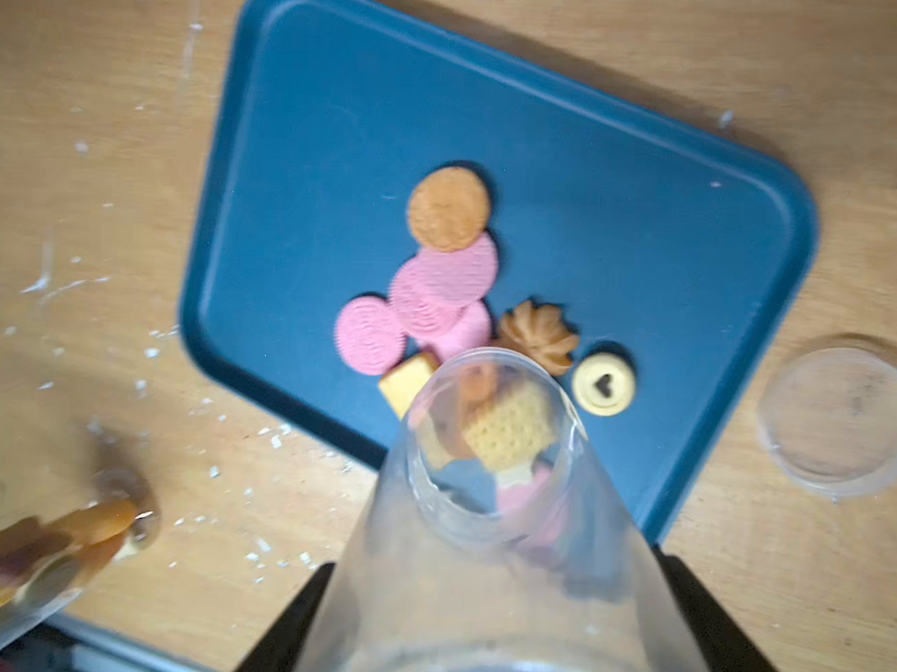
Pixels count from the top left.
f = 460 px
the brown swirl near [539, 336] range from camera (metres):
0.234
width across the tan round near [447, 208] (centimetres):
4.4
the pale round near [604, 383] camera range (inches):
9.2
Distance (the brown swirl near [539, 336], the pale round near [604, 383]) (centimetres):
4.0
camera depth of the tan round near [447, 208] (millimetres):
235
